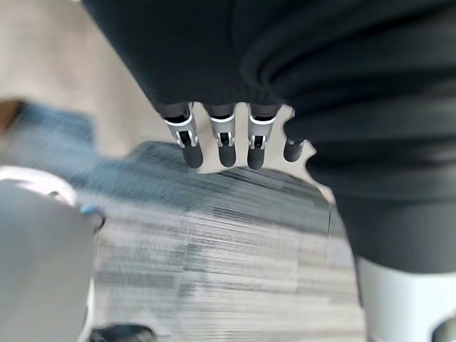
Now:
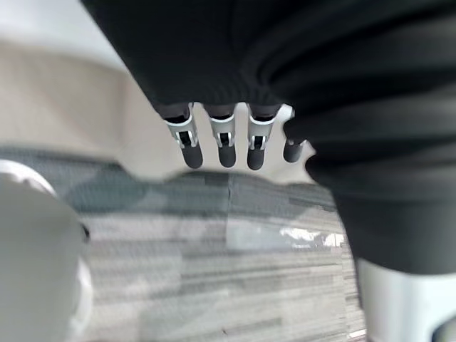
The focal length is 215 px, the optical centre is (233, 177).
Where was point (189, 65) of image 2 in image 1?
on the gripper
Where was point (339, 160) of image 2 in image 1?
on the gripper
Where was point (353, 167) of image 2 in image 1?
on the gripper
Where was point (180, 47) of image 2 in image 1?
on the gripper
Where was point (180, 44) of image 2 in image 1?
on the gripper
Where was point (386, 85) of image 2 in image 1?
on the gripper
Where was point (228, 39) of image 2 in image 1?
on the gripper
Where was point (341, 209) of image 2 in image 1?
on the gripper
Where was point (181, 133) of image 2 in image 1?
on the gripper
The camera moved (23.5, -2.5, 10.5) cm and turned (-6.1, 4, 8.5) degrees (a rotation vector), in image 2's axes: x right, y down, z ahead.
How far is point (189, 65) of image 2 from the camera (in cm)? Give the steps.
Match in image 1: it moves with the camera, so can't triangulate
Estimated depth ≈ 7.4 cm
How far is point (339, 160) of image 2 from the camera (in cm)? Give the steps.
Match in image 1: it moves with the camera, so can't triangulate
Estimated depth ≈ 6.8 cm
